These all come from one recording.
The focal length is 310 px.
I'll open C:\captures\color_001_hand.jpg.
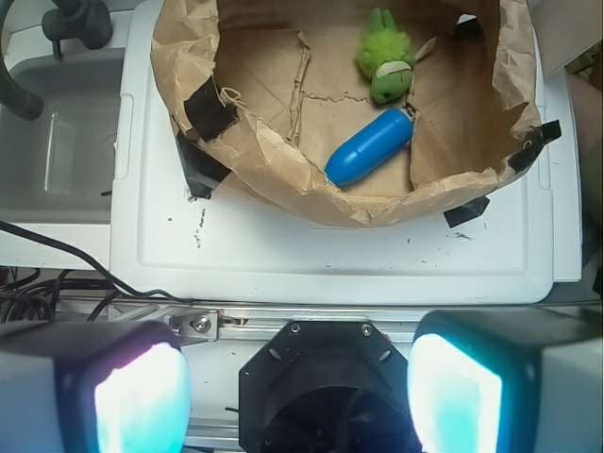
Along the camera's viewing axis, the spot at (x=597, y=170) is 0.288 m out.
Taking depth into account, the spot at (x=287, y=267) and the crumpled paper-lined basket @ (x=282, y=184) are 0.131 m apart.
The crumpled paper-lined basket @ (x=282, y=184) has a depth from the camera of 0.164 m.
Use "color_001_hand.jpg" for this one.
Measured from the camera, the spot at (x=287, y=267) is 0.282 m away.
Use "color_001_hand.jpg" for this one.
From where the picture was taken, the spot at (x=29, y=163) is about 0.339 m away.
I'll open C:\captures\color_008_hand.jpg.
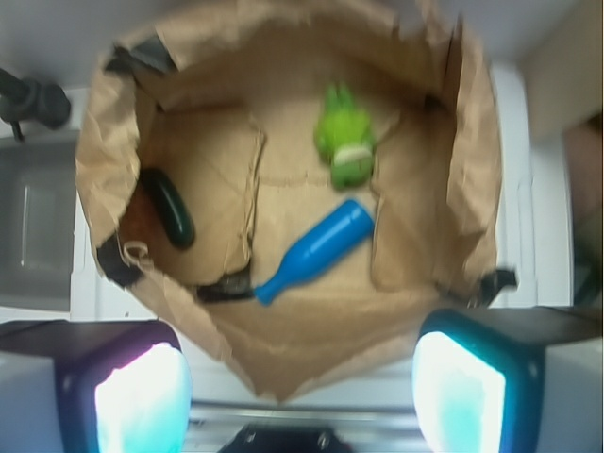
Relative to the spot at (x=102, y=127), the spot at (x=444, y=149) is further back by 0.084 m.
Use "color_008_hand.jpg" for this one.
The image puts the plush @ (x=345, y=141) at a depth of 0.248 m.
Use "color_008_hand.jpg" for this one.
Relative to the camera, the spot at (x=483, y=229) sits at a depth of 0.158 m.
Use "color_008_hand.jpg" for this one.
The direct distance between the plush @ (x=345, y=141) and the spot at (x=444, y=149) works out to 0.087 m.
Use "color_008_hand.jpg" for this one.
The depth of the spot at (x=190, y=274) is 0.269 m.
